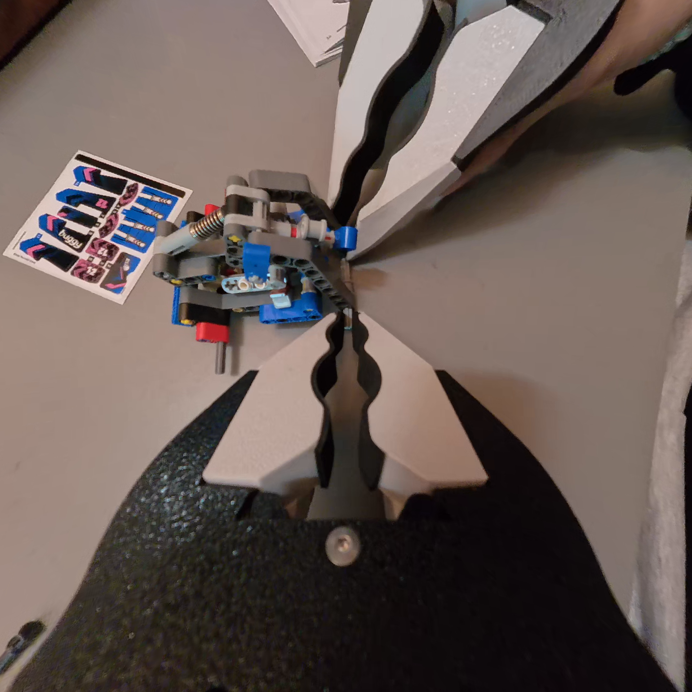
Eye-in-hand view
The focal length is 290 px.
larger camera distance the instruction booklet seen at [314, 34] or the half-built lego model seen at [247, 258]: The instruction booklet
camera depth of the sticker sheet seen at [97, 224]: 174 mm
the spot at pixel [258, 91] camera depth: 192 mm
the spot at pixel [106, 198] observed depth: 177 mm
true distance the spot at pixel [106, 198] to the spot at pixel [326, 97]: 152 mm
